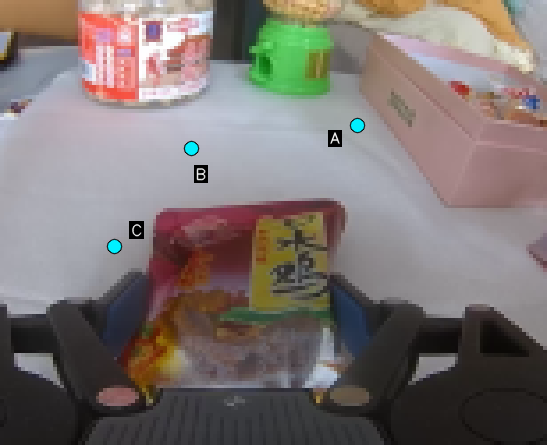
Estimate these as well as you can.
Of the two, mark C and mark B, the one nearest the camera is mark C.
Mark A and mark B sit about 15 centimeters from each other.
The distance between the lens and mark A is 32 centimeters.
